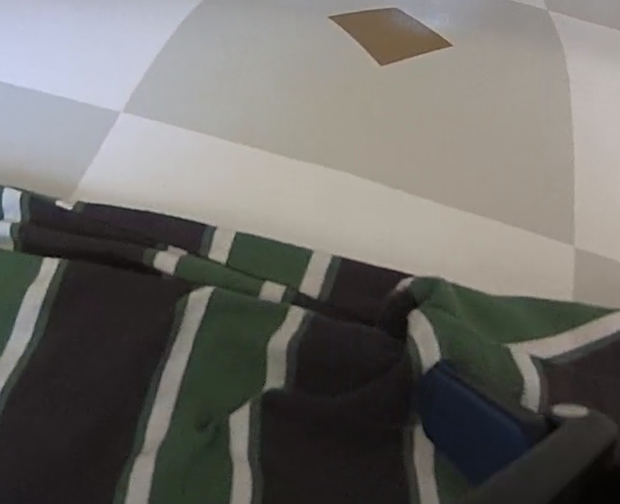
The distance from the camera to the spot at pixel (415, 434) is 17.2 cm.
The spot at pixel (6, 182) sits 21.4 cm from the camera.
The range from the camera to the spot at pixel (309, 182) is 23.2 cm.
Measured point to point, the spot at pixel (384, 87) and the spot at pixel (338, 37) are 3.6 cm apart.
